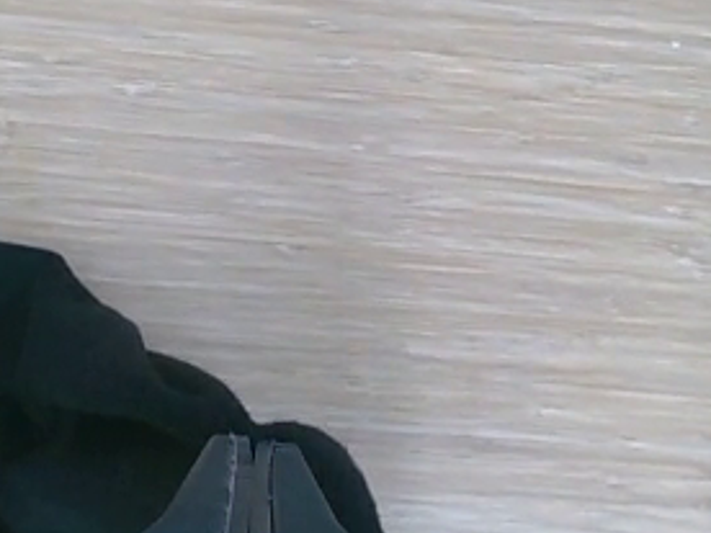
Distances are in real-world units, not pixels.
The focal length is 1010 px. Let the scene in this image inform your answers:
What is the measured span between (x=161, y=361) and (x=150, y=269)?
1.72 inches

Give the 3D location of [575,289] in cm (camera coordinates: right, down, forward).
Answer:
(9.5, 1.1, 44.9)

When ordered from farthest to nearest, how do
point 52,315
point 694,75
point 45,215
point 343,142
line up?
point 694,75, point 343,142, point 45,215, point 52,315

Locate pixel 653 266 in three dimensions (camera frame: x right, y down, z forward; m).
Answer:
(0.130, 0.001, 0.458)

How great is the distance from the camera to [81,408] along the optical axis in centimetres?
37.7

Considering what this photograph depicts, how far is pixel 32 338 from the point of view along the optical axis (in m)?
0.380

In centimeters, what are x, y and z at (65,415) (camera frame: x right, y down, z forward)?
(-11.2, 5.7, 37.8)

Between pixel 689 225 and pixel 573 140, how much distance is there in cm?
6.4

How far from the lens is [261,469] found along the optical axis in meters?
0.125

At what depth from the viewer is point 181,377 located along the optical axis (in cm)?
39.9

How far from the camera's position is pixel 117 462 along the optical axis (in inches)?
15.01

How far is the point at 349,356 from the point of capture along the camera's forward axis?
42.4 cm

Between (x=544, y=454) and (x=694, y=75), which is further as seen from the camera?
(x=694, y=75)

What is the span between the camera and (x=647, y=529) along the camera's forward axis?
42.2 cm

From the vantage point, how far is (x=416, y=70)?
0.468m

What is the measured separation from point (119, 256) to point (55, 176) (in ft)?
0.148

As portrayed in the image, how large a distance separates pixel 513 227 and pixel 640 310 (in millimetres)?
65

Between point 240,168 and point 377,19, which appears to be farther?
point 377,19

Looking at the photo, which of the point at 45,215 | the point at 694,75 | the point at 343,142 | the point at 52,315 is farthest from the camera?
the point at 694,75

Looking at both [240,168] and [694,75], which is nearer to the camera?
[240,168]

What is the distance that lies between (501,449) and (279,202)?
141 mm

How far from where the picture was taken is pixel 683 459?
1.423ft

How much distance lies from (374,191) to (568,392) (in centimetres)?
12.0
